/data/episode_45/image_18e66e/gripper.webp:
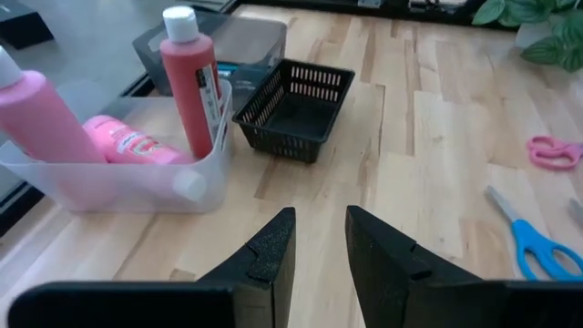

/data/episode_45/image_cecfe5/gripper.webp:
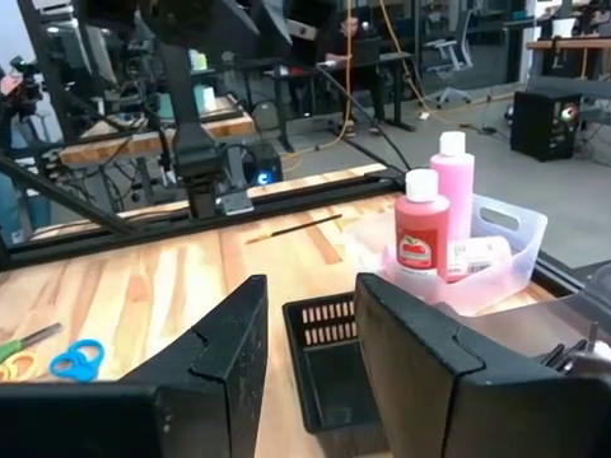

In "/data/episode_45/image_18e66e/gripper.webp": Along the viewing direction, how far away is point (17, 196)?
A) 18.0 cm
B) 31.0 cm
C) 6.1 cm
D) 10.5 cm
B)
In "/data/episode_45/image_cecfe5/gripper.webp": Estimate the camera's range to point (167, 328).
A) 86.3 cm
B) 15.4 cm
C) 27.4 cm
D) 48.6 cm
D)
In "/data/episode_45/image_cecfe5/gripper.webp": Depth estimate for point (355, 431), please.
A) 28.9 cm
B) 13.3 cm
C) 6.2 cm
A)
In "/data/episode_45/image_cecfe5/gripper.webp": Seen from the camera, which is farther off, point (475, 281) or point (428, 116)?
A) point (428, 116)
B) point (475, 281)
A)
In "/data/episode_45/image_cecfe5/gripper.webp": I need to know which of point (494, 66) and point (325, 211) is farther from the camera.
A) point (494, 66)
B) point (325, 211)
A)
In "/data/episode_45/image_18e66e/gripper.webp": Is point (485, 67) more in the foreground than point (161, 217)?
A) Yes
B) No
B)
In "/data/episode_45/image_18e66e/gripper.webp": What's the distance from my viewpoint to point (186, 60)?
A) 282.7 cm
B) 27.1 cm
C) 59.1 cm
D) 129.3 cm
B)
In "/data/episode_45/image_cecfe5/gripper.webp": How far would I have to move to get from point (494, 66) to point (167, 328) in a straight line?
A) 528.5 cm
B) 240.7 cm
A)
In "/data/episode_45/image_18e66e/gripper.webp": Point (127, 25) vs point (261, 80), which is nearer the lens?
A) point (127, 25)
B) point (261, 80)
B)
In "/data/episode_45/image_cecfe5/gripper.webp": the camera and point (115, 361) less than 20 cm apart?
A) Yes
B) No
B)
